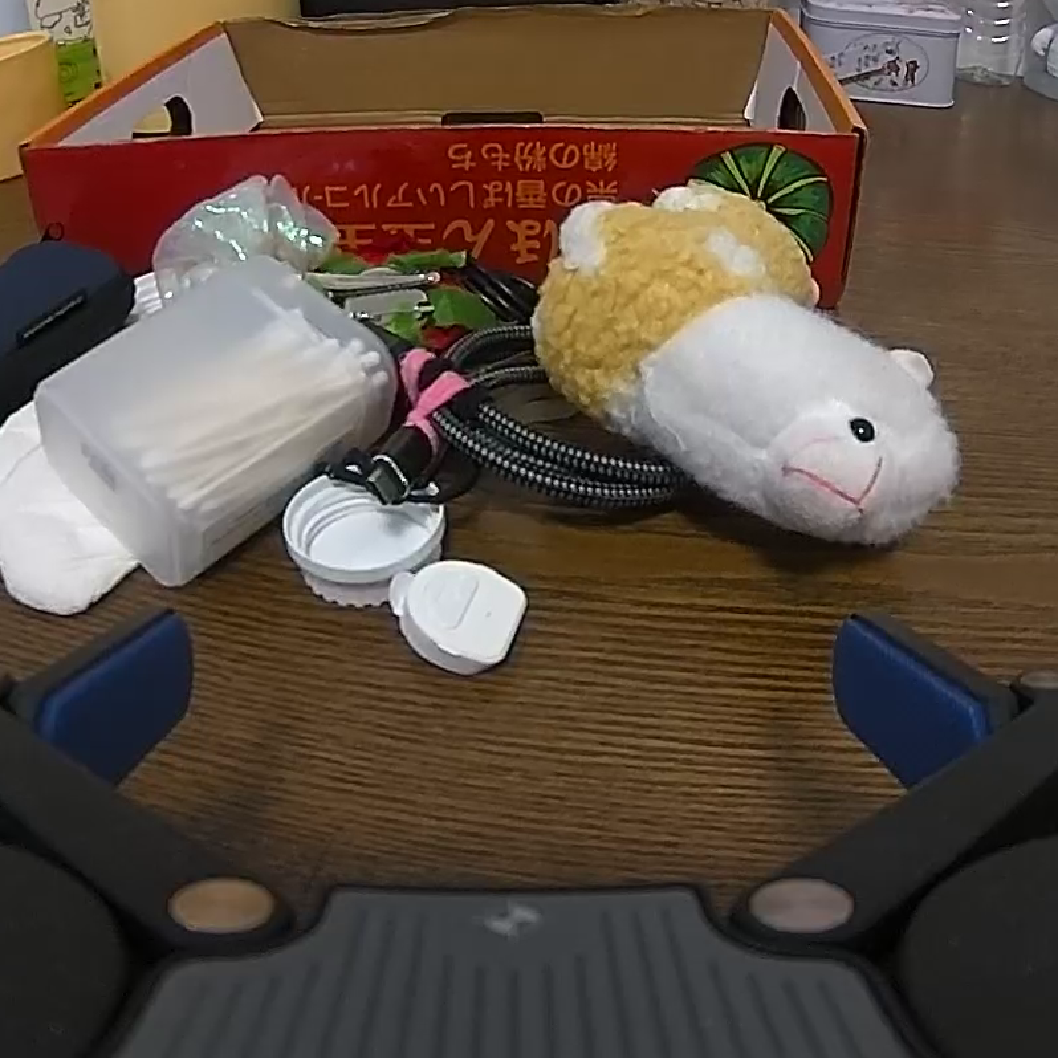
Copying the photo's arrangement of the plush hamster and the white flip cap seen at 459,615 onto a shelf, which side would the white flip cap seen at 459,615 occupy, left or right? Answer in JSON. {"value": "left"}
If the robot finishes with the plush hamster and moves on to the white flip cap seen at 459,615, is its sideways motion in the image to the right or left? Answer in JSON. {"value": "left"}
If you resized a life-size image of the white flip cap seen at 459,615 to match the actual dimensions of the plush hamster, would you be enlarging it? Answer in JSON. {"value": "yes"}
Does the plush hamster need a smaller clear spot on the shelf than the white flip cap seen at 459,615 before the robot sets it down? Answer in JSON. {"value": "no"}
